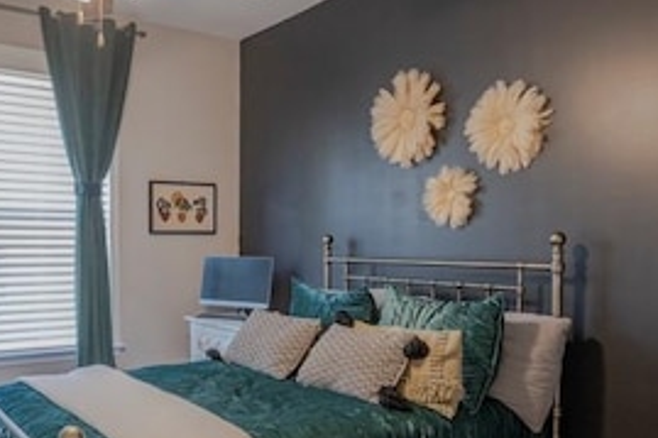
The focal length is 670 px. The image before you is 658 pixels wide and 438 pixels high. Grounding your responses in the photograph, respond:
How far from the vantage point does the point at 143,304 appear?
175 inches

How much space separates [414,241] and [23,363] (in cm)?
247

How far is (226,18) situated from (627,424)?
3.35m

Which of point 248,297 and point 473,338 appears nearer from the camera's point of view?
point 473,338

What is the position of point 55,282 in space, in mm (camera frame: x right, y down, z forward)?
(-1779, 411, 4083)

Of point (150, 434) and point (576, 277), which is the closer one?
point (150, 434)

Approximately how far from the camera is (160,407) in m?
2.28

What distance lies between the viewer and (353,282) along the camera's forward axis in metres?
4.06

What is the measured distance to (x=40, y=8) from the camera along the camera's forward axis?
12.8 feet

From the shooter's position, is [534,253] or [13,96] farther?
[13,96]

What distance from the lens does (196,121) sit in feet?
15.6

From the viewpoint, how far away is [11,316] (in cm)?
388

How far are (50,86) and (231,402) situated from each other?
8.49 feet

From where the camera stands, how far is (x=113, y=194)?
433cm

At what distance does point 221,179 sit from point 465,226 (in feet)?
6.90

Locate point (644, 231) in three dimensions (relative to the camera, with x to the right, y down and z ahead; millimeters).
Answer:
(1200, 59, 2804)

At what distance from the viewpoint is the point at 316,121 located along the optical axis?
4.33m

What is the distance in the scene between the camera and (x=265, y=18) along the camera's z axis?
459 centimetres

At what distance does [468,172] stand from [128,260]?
231 centimetres

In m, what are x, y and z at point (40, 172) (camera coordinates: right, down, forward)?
(-1.83, -0.29, 4.03)

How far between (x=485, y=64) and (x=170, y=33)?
7.53 feet

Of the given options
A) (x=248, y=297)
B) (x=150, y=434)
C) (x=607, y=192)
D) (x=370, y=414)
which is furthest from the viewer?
(x=248, y=297)

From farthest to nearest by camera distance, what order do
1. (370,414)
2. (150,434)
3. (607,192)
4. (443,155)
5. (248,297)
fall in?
(248,297)
(443,155)
(607,192)
(370,414)
(150,434)
